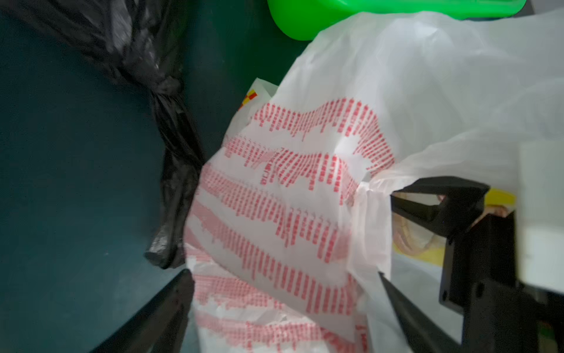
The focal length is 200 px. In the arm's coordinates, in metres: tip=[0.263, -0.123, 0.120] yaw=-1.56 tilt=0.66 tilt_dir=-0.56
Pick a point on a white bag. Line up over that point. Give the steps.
White bag: pixel (357, 97)
Going straight down, the gripper lands at: (237, 234)
Offset right in the image: about 0.032 m
Offset up in the image: about 0.083 m
Image right, in the arm's axes = (cos(yaw), sin(yaw)) = (cos(-1.56), sin(-1.56)) = (0.011, -1.000)
Image up, in the arm's axes = (-sin(yaw), cos(yaw)) = (1.000, 0.011)
Move = offset right * image right + offset up * image up = 0.032 * (0.011, -1.000) + 0.083 * (1.000, 0.011) = (0.083, -0.031) m
Goal = tip + move = (0.263, -0.123) + (0.083, -0.031) = (0.346, -0.154) m
Length of the move = sqrt(0.083^2 + (-0.031)^2) = 0.089 m
Lined up before moving (within 0.02 m)? 0.089 >= 0.02, so no
